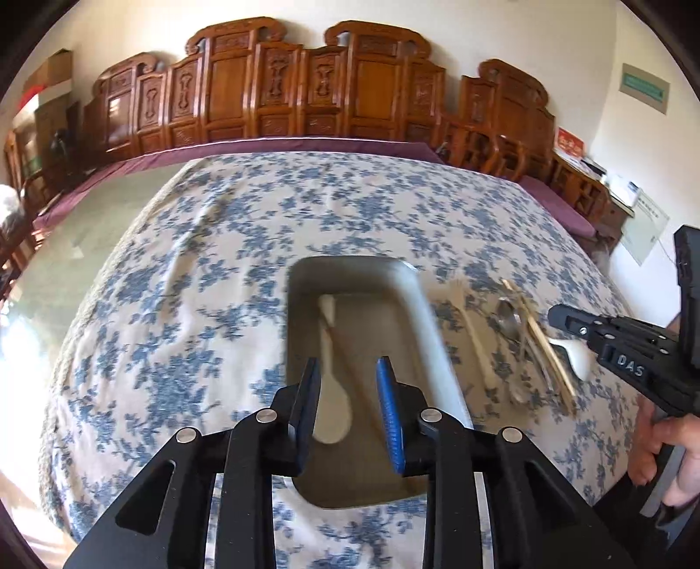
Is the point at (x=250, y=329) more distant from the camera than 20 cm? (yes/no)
yes
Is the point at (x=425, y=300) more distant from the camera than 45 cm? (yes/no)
no
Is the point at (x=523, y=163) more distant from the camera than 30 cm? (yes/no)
yes
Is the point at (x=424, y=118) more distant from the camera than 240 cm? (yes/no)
no
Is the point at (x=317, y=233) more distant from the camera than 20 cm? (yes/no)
yes
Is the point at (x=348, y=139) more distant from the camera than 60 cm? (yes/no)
yes
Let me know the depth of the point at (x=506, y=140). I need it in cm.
74.8
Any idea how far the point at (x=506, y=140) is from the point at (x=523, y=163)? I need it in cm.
11.9
